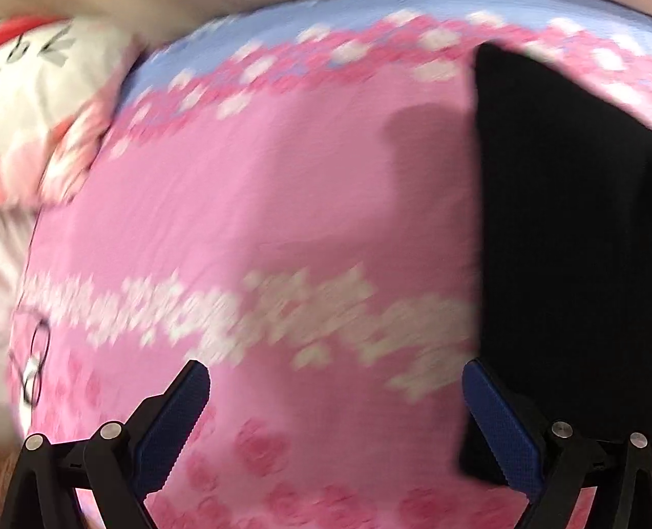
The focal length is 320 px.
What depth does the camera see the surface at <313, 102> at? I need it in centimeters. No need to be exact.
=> 25
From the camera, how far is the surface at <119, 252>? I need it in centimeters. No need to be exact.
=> 27
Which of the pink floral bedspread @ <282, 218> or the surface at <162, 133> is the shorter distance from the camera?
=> pink floral bedspread @ <282, 218>
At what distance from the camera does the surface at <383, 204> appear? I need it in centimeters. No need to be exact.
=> 20
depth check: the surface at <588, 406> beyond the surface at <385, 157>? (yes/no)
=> No.
